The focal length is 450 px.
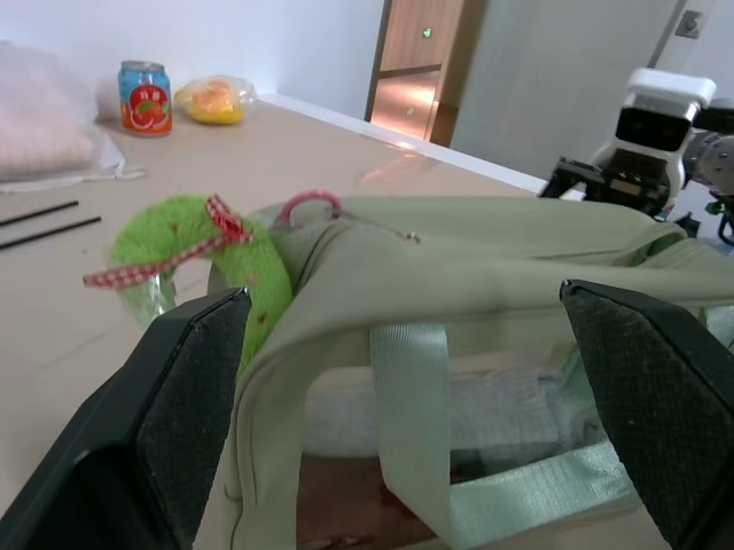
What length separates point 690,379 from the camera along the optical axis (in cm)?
6.4

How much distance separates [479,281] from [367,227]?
0.047 metres

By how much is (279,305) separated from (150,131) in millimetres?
552

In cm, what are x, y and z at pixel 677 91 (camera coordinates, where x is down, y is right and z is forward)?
(-12.1, 20.2, 29.0)

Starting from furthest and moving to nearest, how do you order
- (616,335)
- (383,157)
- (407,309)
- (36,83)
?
1. (383,157)
2. (36,83)
3. (407,309)
4. (616,335)

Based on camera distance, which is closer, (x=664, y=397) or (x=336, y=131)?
(x=664, y=397)

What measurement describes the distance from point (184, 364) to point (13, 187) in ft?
1.628

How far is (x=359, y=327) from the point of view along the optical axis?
12.8 cm

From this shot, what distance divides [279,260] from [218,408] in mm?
92

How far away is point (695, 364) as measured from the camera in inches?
2.52

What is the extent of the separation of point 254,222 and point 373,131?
688 millimetres

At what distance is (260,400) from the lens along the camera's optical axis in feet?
0.412

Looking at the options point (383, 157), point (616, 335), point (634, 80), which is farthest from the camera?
point (383, 157)

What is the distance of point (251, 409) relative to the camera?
12.6cm

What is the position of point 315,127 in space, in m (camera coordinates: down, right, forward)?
(-0.262, -0.089, 0.791)

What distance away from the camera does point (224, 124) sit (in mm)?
709

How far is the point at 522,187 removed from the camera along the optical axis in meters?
0.738

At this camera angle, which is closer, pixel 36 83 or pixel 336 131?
pixel 36 83

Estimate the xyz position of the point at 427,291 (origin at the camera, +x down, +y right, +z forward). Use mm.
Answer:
(4, 18, 133)

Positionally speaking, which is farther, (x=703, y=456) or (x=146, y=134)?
(x=146, y=134)

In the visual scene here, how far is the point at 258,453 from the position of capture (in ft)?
0.439

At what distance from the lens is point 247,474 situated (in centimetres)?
13.6

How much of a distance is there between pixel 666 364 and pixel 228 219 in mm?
140
